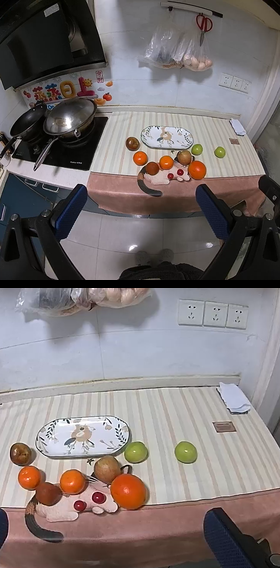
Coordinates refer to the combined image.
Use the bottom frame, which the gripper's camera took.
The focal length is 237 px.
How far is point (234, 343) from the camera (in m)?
0.731
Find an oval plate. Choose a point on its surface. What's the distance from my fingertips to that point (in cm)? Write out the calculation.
Where the fingertips would meet: pixel (107, 506), depth ≈ 12.9 cm
Oval plate: pixel (52, 445), depth ≈ 70.0 cm
Ahead = object depth − fingertip depth = 70.0 − 12.9 = 57.1 cm
Right of the fingertips ≈ -15.7 cm
Down from the fingertips ≈ -2.4 cm
Distance = √(ahead² + right² + down²) = √(57.1² + (-15.7)² + (-2.4)²) = 59.3 cm
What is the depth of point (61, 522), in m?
0.533
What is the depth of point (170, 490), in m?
0.568
